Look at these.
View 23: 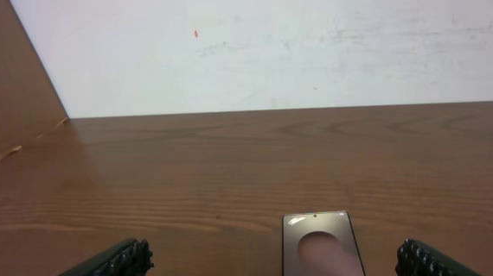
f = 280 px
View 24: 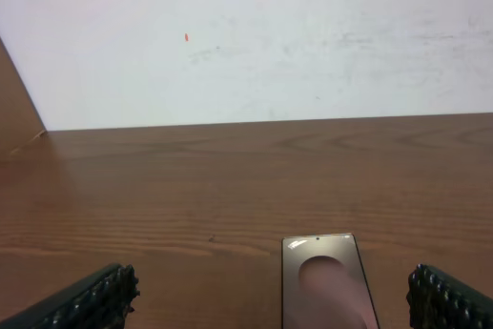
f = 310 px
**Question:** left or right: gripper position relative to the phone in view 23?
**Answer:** Left

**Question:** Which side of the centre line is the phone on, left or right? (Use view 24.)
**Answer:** Right

